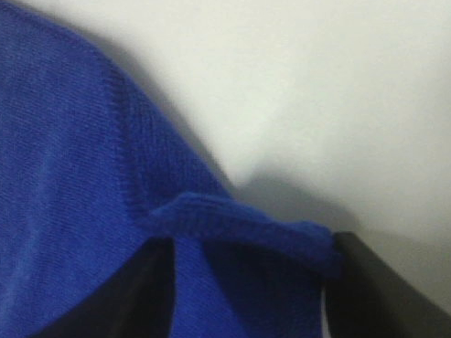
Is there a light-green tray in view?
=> No.
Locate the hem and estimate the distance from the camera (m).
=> x=243, y=230, 0.113 metres
